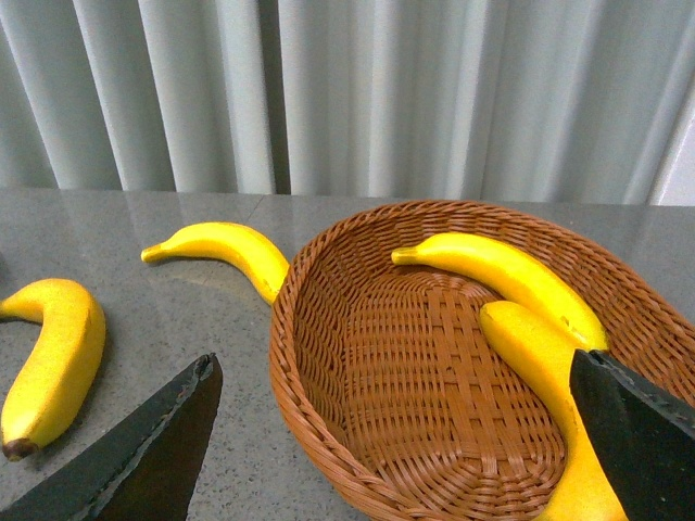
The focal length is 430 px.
How far are the point at 5,355 and the point at 32,49 from each other?
A: 255 mm B: 1203 mm C: 427 mm D: 717 mm
Answer: C
Along the viewing direction, how far away is the point at 415,480?
A: 237 mm B: 495 mm
Answer: A
Determine whether the point at 5,355 is located at a distance greater than 700 mm from the camera.
A: No B: Yes
Answer: A
Which is closer: the point at 32,49, the point at 670,328?
A: the point at 32,49 B: the point at 670,328
Answer: B
Estimate the real-world distance between the point at 670,328 and the point at 72,174.
A: 749 mm B: 391 mm
Answer: A
How far into the scene is the point at 76,67, counting from the camera?
A: 953 mm B: 1566 mm C: 2576 mm D: 579 mm
Answer: D
How far does the point at 72,174 lie from the point of view of this shot?
A: 648 mm B: 1226 mm
Answer: A
